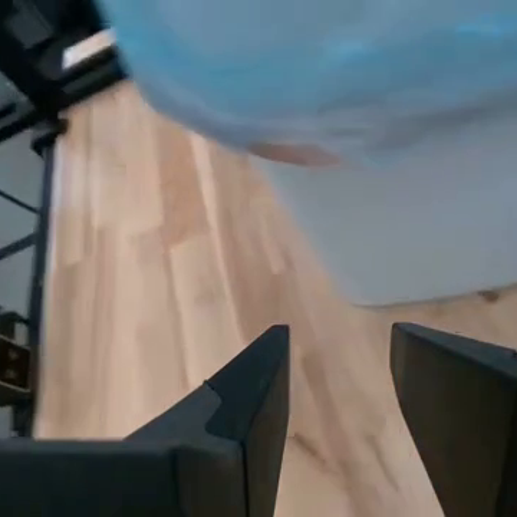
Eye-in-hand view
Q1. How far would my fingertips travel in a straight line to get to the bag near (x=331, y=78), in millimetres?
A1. Around 89 mm to the bag near (x=331, y=78).

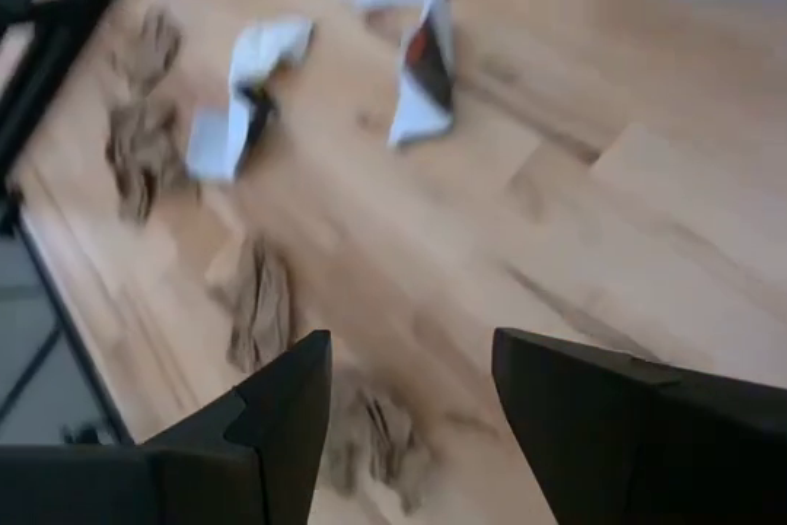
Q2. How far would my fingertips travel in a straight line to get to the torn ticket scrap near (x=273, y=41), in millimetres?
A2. Around 326 mm to the torn ticket scrap near (x=273, y=41).

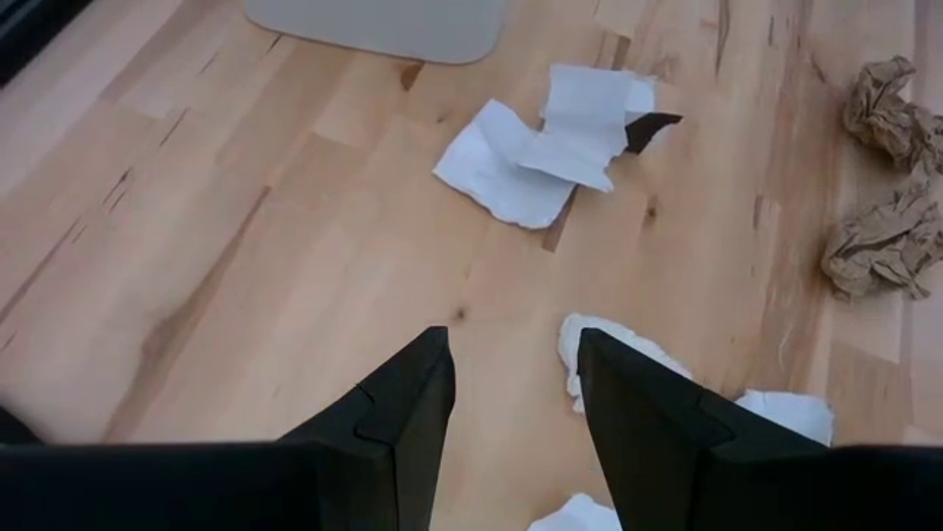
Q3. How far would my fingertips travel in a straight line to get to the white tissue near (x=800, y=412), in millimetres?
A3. Around 220 mm to the white tissue near (x=800, y=412).

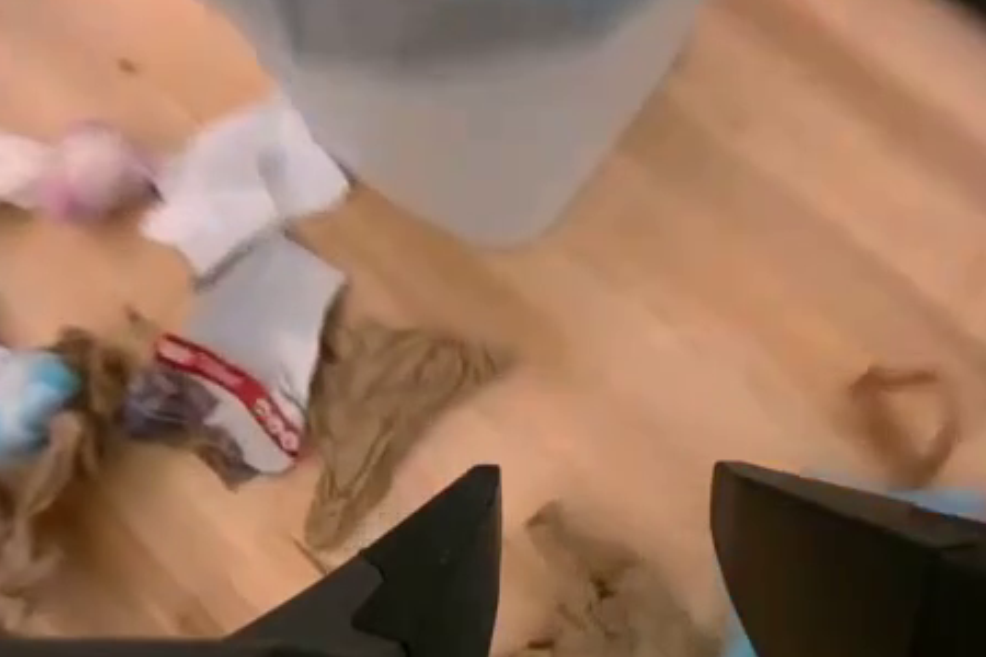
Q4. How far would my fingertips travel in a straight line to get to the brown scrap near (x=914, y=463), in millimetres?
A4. Around 274 mm to the brown scrap near (x=914, y=463).

